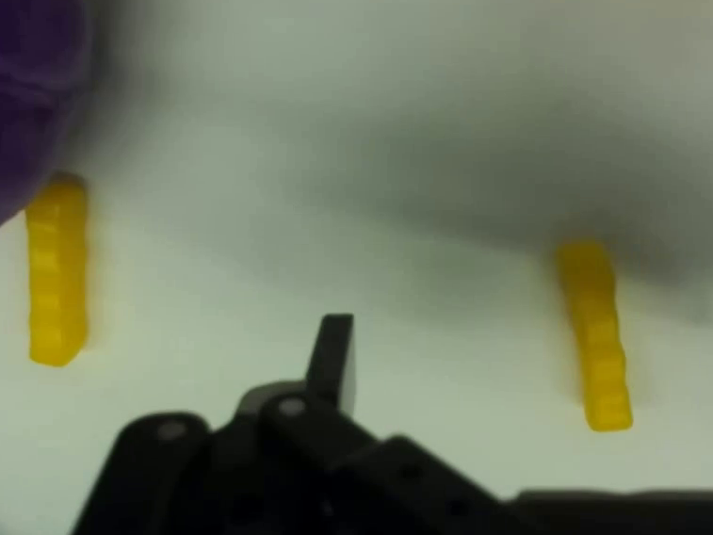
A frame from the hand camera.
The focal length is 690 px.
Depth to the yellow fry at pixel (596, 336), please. 171 millimetres
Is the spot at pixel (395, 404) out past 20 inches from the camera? nope
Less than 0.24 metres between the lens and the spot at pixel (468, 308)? yep
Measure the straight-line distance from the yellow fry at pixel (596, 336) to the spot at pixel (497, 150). 53 millimetres
